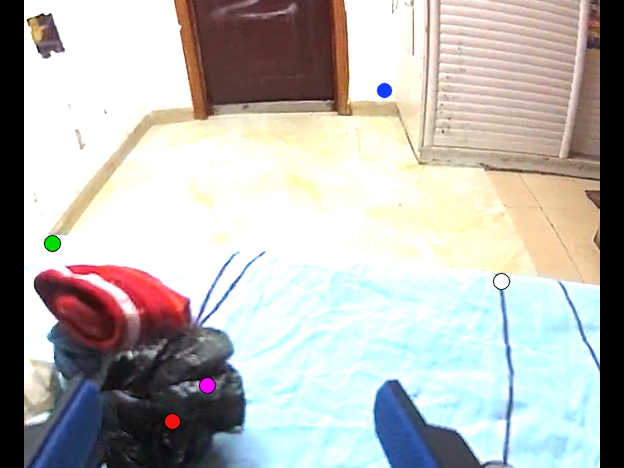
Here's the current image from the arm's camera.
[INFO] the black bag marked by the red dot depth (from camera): 14.7 cm
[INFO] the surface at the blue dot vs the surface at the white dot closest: The surface at the white dot
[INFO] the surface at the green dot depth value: 28.5 cm
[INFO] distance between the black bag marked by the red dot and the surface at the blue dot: 247.1 cm
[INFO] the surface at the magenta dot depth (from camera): 15.2 cm
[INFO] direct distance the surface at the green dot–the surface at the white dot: 30.8 cm
